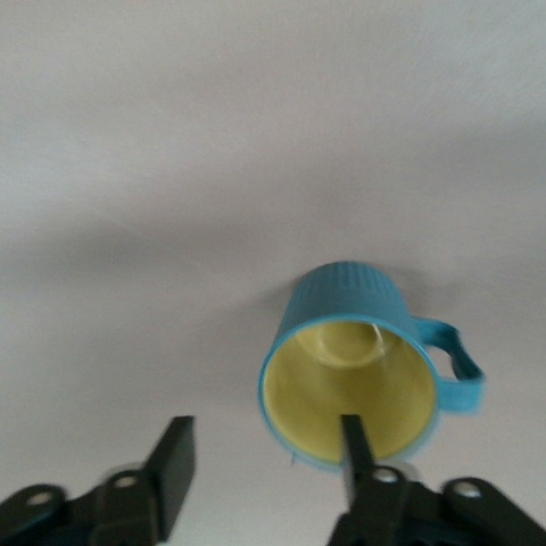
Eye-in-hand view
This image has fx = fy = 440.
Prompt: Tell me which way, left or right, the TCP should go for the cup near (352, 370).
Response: right

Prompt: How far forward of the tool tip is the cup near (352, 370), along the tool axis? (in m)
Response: 0.119 m or so.

